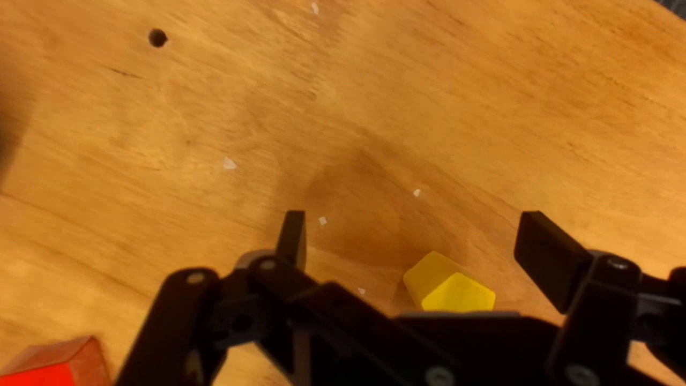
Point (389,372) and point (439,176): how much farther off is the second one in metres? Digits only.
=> 0.174
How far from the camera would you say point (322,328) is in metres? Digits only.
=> 0.085
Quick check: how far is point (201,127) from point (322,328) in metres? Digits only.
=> 0.180
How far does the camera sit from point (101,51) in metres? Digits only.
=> 0.223
